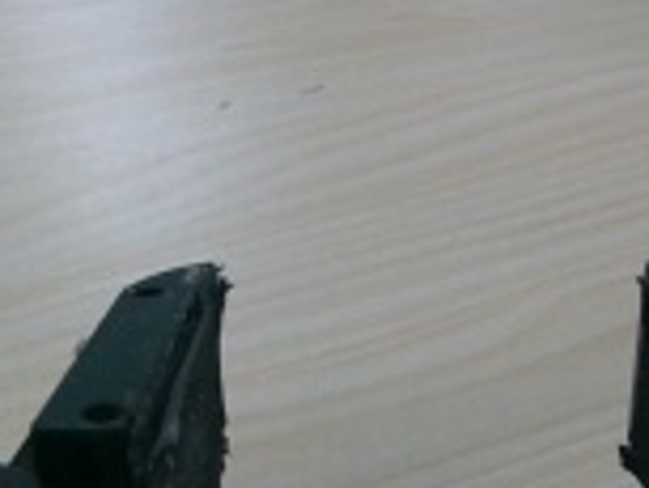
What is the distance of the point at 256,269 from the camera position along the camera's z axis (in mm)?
272

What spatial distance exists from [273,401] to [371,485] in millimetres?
35

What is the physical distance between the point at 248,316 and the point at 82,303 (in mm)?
47

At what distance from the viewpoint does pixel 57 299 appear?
0.864 feet

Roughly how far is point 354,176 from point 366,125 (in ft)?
0.09

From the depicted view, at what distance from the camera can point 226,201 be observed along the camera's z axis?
29.4 cm

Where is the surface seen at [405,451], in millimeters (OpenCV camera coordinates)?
(20, 52, 227)

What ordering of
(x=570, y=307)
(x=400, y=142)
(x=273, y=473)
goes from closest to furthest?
1. (x=273, y=473)
2. (x=570, y=307)
3. (x=400, y=142)

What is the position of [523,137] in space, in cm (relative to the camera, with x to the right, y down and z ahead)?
(6.9, -3.7, 31.9)

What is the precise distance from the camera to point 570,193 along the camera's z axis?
0.30m

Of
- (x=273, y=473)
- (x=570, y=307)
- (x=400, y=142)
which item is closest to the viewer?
(x=273, y=473)

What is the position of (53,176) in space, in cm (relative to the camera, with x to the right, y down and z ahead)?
(-8.8, -2.2, 30.3)

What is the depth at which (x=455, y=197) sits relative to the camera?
11.64 inches

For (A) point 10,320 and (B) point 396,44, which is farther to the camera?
(B) point 396,44

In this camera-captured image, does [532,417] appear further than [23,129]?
No

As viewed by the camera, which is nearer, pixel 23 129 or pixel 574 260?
pixel 574 260

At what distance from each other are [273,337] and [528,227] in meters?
0.09

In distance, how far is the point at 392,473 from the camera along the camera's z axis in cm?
22.2

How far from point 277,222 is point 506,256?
71 mm

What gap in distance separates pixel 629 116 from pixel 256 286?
0.15m

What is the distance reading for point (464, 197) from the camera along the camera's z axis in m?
0.30

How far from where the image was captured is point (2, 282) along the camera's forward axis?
10.55 inches

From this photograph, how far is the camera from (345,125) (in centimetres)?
32.4
